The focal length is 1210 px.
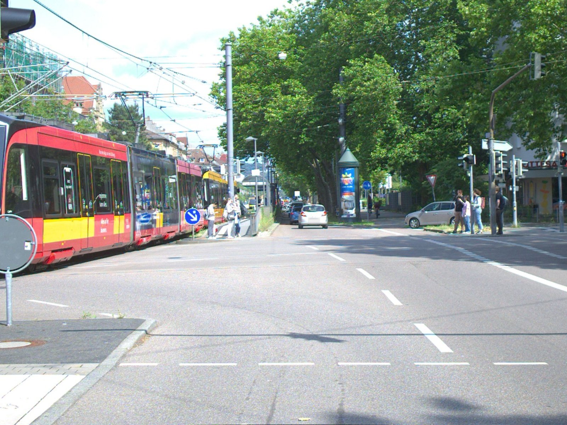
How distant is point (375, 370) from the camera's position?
1057cm

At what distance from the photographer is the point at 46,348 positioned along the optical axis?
1203 centimetres

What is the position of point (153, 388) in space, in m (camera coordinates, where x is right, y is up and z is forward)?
(-1.01, -1.36, 9.46)

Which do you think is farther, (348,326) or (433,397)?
(348,326)

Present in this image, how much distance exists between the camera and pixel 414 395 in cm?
922

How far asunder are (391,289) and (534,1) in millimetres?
45361

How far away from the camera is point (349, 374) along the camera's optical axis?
1033 cm

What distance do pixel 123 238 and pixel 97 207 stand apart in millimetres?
3542

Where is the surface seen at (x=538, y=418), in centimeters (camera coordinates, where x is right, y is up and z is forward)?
(173, -139, 823)

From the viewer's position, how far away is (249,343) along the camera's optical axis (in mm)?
12654

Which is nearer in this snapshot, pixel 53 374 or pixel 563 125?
pixel 53 374

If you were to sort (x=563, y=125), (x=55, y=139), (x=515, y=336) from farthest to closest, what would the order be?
(x=563, y=125) → (x=55, y=139) → (x=515, y=336)

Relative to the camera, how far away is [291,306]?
57.2 ft

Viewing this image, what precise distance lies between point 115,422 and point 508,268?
19060 mm

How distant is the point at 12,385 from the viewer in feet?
31.9

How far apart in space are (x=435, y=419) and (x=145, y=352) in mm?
4265

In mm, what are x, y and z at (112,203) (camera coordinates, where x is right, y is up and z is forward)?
(-4526, 247, 32242)

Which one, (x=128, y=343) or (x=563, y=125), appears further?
(x=563, y=125)

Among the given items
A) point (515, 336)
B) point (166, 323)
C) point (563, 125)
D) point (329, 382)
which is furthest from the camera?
point (563, 125)

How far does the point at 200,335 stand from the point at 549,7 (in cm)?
4914

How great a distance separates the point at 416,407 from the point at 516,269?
18.0 m

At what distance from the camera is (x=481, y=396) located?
30.0ft

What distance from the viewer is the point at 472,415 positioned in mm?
8436
